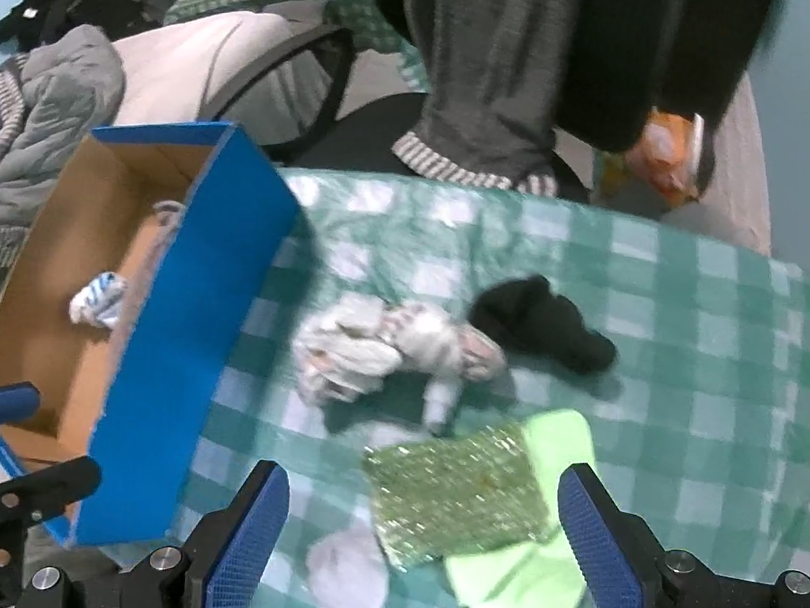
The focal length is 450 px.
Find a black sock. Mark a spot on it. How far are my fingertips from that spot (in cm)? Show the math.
Where the fingertips would meet: at (425, 479), depth ≈ 12.9 cm
Black sock: at (543, 322), depth ≈ 26.7 cm
Ahead = object depth − fingertip depth = 26.7 − 12.9 = 13.8 cm
Right of the fingertips ≈ 7.3 cm
Down from the fingertips ≈ -5.7 cm
Distance = √(ahead² + right² + down²) = √(13.8² + 7.3² + (-5.7)²) = 16.6 cm
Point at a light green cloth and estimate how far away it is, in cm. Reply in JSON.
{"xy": [521, 583], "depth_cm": 24.8}
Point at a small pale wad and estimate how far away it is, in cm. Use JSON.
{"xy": [347, 569], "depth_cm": 24.2}
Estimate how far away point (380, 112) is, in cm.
66.8
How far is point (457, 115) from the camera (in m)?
0.590
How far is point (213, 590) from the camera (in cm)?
7.0
